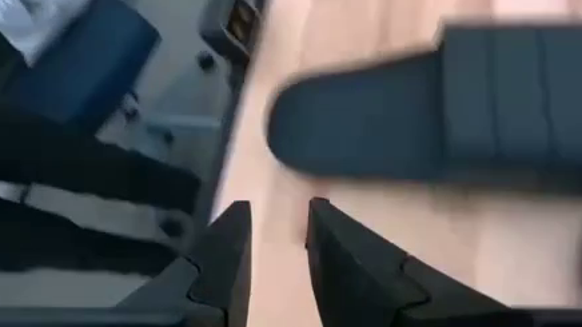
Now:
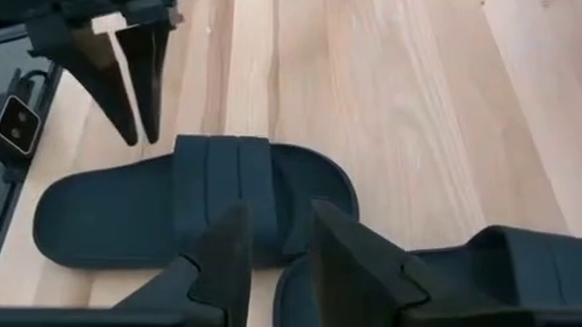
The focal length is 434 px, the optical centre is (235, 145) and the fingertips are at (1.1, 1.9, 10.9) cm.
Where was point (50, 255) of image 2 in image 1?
[287, 162]
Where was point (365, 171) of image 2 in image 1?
out of view
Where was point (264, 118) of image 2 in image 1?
[561, 0]
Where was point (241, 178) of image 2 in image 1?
[548, 80]
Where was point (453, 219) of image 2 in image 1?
out of view
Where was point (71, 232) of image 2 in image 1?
[308, 140]
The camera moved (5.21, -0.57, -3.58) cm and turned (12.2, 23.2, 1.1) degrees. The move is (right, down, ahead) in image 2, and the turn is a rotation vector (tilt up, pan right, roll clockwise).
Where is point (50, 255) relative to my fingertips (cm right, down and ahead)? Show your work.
Match in image 1: (287, 162)
Lens distortion: small
Without the rotation = (287, 162) rotated by (-12.2, -23.2, -1.1) degrees = (107, 261)
Shift in x = 107 − 50 = 57 px
Pixels from centre = 107 − 235 = -128 px
Depth = (focal length × move right − pixels from centre × move ahead) / shift = (434 × 5.21 − (-128) × (-3.58)) / 57 = (2261.14 − 458.24) / 57 = 1802.9 / 57 = 31.6 cm
Right of the camera ≈ -13.6 cm
Down from the camera ≈ 8.1 cm
From the fingertips = (right, down, depth) − fingertips = (-13.6, 8.1, 31.6) − (1.1, 1.9, 10.9) = (-14.7, 6.2, 20.7) cm
If I closed now, would that point be between the fingertips? no
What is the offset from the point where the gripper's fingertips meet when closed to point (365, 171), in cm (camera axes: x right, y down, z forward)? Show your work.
Match in image 1: out of view, so can't triangulate
Estimated depth ≈ 32.6 cm
Right of the camera = (x − centre x) × depth / focal length = (365 − 235) × 32.6 / 434 = 9.8 cm
Down from the camera = (y − centre y) × depth / focal length = (171 − 145) × 32.6 / 434 = 2.0 cm
From the fingertips = (right, down, depth) − fingertips = (9.8, 2.0, 32.6) − (1.1, 1.9, 10.9) = (8.7, 0.1, 21.7) cm
If I closed now, would that point be between the fingertips? no
